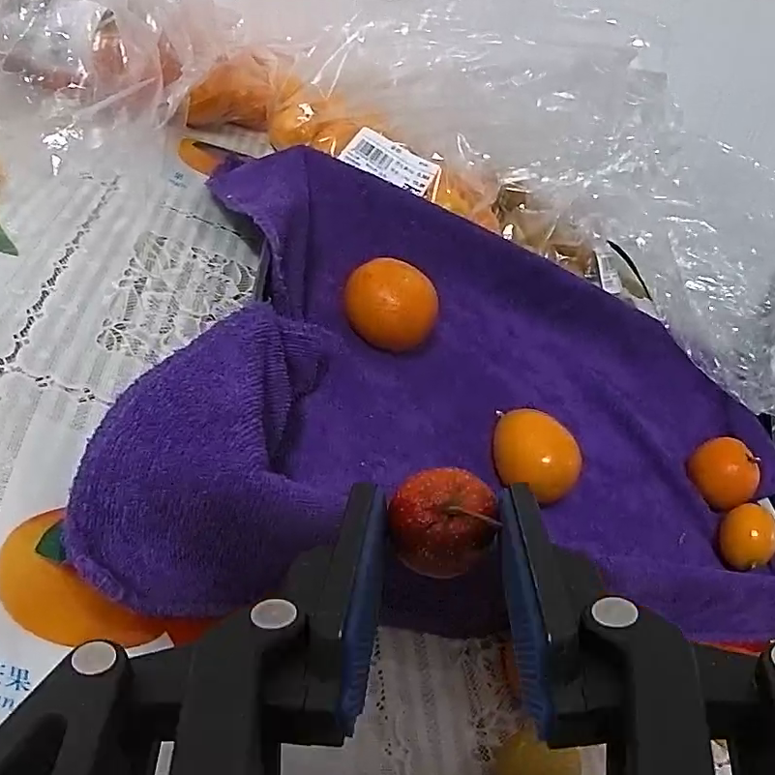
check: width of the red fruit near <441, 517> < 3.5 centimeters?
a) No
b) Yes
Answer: b)
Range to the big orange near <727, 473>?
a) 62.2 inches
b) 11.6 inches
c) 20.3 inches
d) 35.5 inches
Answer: b)
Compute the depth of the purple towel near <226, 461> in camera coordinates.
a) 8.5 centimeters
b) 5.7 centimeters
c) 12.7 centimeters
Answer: c)
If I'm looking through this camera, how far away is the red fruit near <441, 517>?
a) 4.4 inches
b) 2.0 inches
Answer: a)
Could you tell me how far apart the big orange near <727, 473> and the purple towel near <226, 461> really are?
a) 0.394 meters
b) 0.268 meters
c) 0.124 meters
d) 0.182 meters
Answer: b)
